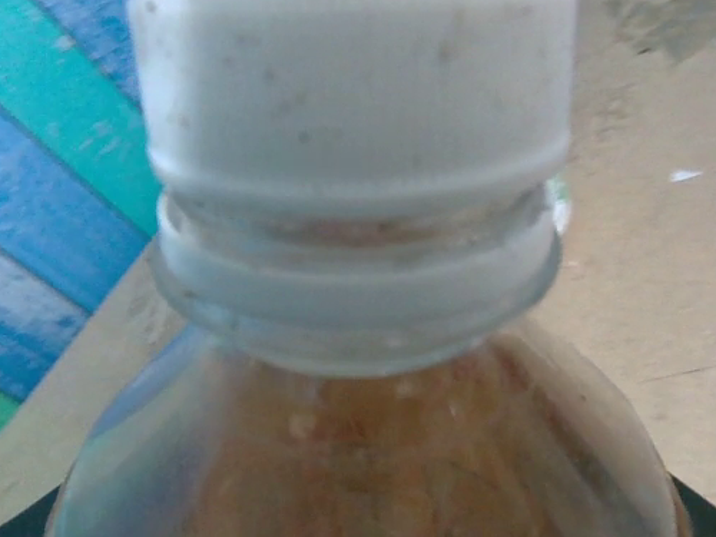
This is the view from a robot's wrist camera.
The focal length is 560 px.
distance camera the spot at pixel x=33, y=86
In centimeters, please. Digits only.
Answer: 49.7
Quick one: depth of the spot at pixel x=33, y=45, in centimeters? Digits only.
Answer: 49.4
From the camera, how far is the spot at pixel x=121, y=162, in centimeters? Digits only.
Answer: 55.9
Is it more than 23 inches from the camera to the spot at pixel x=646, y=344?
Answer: no
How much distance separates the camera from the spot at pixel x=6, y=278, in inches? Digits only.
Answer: 19.4
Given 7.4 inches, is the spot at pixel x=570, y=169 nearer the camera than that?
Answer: no
